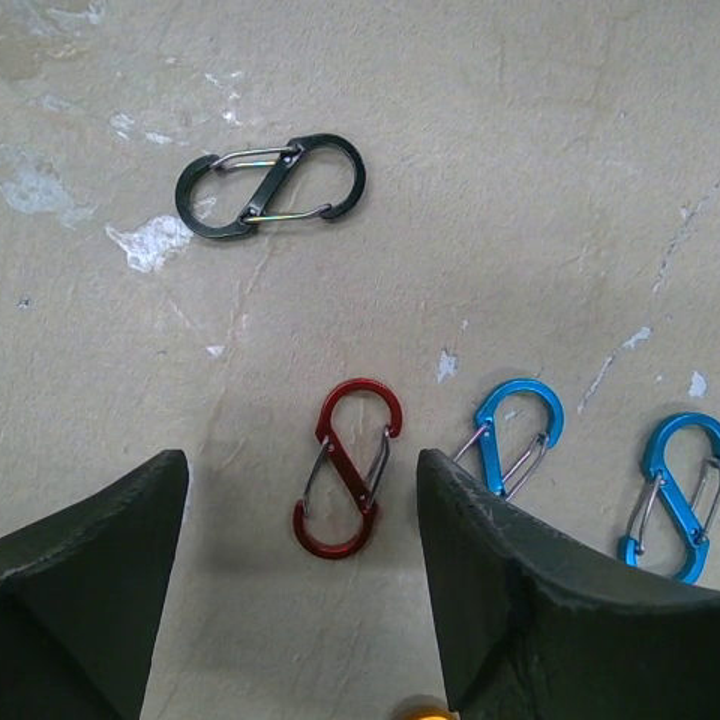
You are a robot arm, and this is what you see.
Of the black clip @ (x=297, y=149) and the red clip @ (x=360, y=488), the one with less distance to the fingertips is the red clip.
